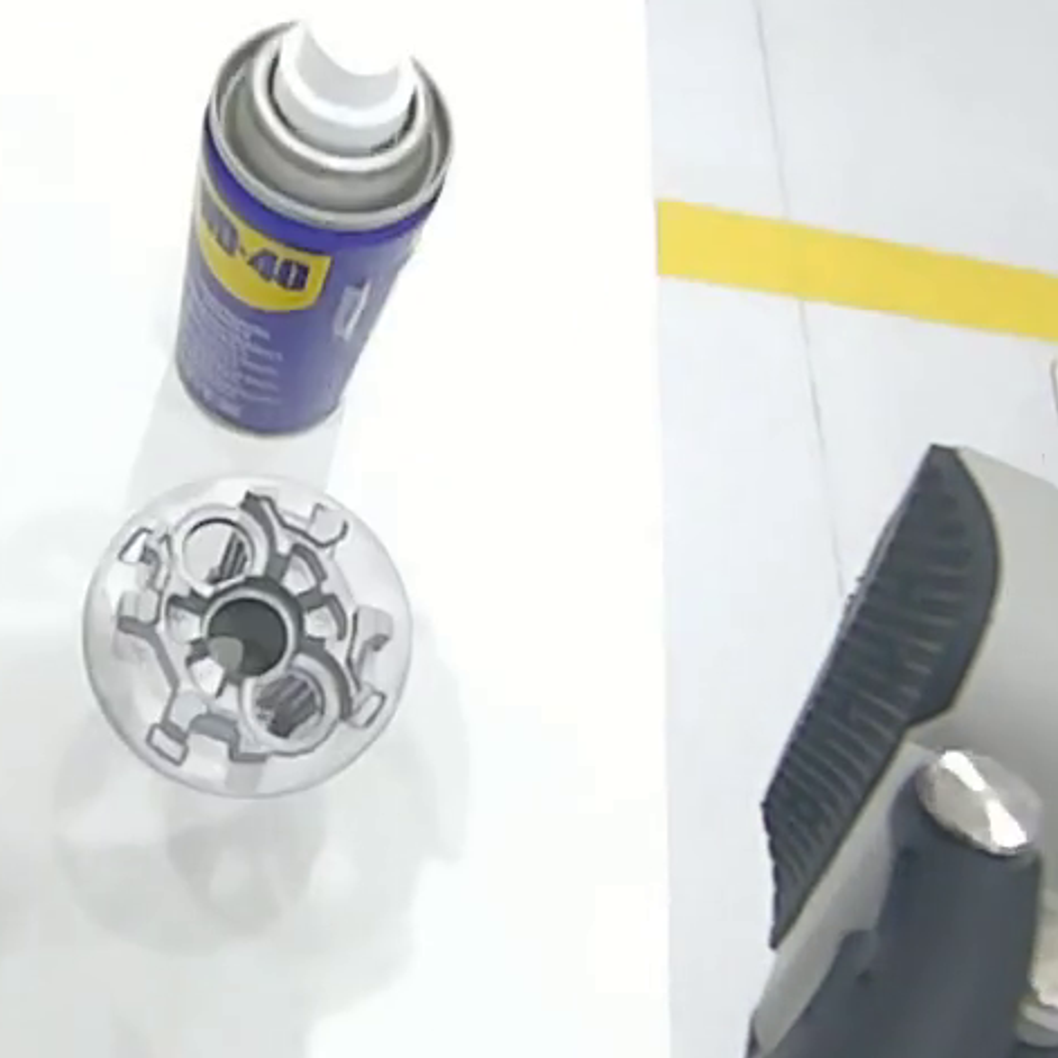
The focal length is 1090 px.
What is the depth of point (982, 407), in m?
1.106
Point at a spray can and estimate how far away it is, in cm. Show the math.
Pixel: (311, 234)
Edges: (194, 204), (401, 271)
Apparent span = sqrt((401 - 194)^2 + (271 - 204)^2) = 218 px
True span ≈ 4.0 cm
Depth = focal length * true span / apparent span = 1090 * 4.0 / 218 = 20.0 cm
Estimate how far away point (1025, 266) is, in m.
1.212
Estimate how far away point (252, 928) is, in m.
0.224
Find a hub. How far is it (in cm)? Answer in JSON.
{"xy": [245, 652], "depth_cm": 19.4}
